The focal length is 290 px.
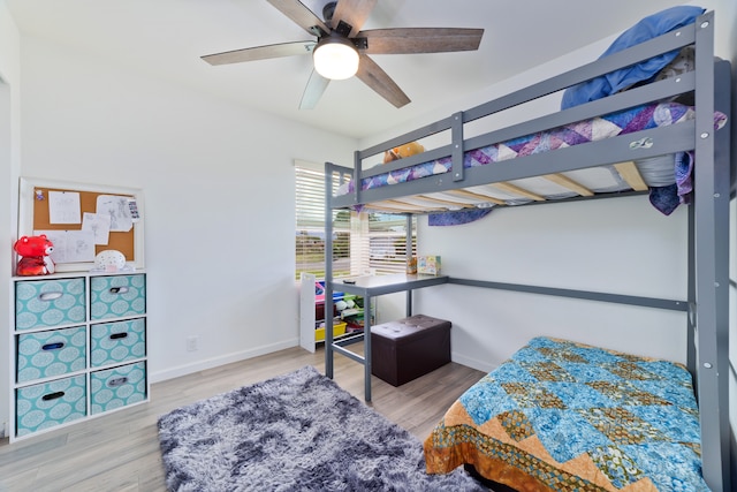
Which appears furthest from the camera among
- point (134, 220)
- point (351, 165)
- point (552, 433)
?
point (351, 165)

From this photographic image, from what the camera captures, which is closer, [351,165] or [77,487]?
[77,487]

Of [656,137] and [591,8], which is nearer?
[656,137]

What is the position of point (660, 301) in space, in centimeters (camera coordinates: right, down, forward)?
(176, 33, 175)

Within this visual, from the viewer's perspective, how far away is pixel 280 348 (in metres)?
3.10

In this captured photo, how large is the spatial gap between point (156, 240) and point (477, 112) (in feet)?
8.38

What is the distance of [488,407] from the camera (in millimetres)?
1298

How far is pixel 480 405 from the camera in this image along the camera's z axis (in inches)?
51.8

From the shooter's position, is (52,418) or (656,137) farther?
(52,418)

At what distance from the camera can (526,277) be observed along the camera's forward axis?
92.6 inches

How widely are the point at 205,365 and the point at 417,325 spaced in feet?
6.46

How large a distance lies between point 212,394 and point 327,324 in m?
1.00

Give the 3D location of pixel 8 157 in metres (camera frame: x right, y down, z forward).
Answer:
(-2.16, -0.53, 1.75)

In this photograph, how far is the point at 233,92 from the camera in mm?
2605

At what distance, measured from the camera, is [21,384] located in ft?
5.59

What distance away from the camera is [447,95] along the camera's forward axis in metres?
2.68

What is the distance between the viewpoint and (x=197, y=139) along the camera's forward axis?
2.61 m

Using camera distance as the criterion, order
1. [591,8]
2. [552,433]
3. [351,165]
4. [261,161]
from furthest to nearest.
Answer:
1. [351,165]
2. [261,161]
3. [591,8]
4. [552,433]

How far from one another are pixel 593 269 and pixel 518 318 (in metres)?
0.66

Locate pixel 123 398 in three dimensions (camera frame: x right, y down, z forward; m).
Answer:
(-1.72, 1.07, 2.05)

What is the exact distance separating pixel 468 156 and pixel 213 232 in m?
2.33

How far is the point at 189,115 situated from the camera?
8.43 feet

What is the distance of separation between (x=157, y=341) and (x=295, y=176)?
199 centimetres
